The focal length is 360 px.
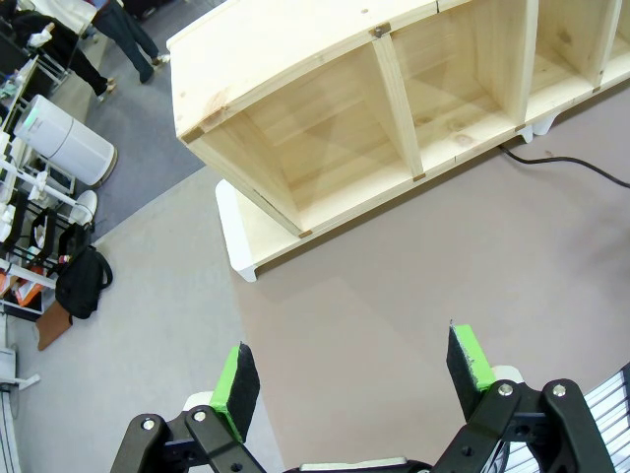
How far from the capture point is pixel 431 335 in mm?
480

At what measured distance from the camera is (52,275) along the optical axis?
2076 millimetres

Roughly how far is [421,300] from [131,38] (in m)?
2.990

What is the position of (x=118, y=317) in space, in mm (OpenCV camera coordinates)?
(-1159, 448, 1857)

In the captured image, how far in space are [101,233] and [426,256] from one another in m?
2.336

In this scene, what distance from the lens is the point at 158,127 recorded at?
230.6cm

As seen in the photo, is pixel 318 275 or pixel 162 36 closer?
pixel 318 275

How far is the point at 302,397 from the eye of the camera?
0.517 metres

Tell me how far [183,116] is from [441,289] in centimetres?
40.8

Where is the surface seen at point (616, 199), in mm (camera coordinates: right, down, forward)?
(487, -68, 424)

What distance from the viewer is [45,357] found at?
6.757 feet

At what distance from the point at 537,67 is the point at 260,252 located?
0.573m

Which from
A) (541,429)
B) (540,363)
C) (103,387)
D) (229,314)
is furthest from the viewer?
(103,387)

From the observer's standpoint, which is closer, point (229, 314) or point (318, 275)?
point (318, 275)

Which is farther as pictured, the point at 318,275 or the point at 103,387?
the point at 103,387

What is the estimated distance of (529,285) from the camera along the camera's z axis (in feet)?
1.472

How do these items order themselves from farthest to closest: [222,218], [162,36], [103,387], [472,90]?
[162,36], [103,387], [222,218], [472,90]

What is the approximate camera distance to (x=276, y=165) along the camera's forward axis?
55.6cm

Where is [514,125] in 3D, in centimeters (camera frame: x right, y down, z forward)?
(30.1, -17.5, 46.1)

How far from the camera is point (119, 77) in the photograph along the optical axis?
2972 mm

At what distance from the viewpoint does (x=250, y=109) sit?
20.73 inches

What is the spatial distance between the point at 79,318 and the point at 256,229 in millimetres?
2093

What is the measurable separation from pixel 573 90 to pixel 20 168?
9.995ft
